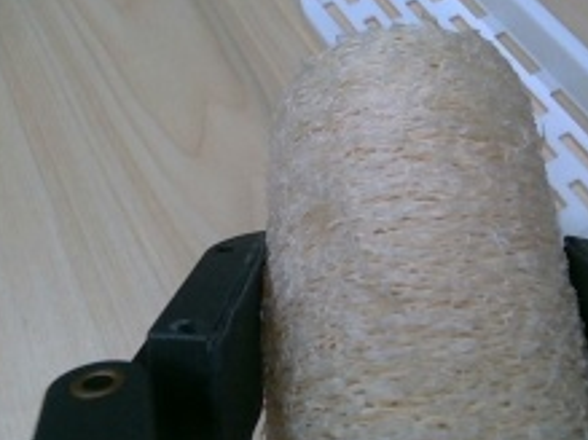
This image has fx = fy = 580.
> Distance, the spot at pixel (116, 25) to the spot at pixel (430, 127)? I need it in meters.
0.185 meters
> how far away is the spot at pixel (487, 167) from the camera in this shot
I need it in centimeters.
8.2 centimeters
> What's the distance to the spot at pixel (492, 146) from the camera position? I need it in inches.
3.3 inches
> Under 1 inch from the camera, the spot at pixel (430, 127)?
no
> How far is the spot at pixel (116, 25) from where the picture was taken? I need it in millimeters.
235 millimeters
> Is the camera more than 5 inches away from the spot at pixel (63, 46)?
yes
